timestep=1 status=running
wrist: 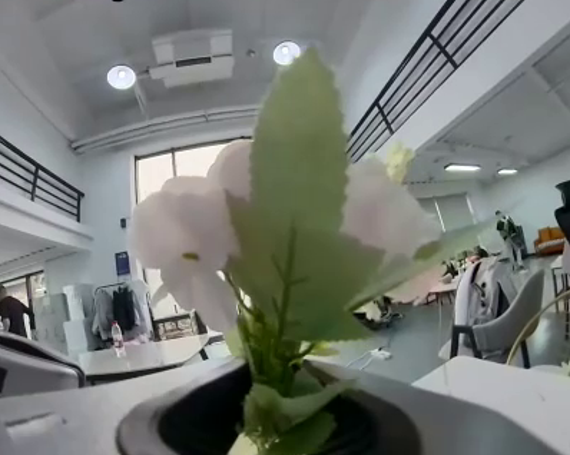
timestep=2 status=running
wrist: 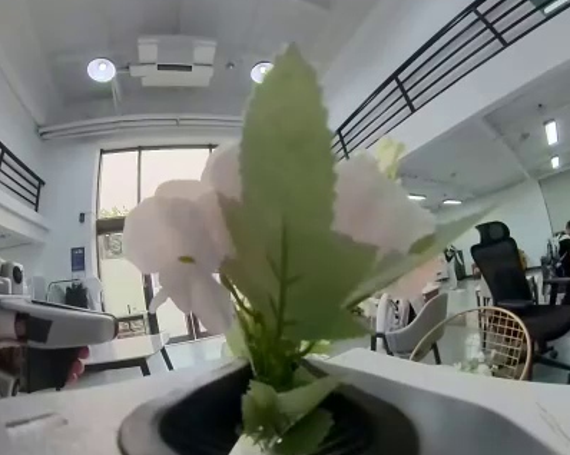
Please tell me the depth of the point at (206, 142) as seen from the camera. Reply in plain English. Relative to the camera, the point at (206, 142) sits at a depth of 4.73 metres.
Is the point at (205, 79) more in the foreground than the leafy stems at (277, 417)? no
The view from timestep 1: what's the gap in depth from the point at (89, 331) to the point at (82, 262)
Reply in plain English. Taking the point at (89, 331) as the reference, the point at (82, 262) is farther away by 0.58 metres.
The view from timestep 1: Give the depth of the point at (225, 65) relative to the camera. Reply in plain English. Along the camera's viewing axis, the point at (225, 65) is 3.61 metres out.
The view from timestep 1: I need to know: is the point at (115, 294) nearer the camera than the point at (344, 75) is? yes
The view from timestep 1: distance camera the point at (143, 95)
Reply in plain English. The depth of the point at (143, 95) is 3.67 metres.
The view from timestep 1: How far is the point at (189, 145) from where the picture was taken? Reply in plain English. The camera is separated from the point at (189, 145) by 4.54 metres.
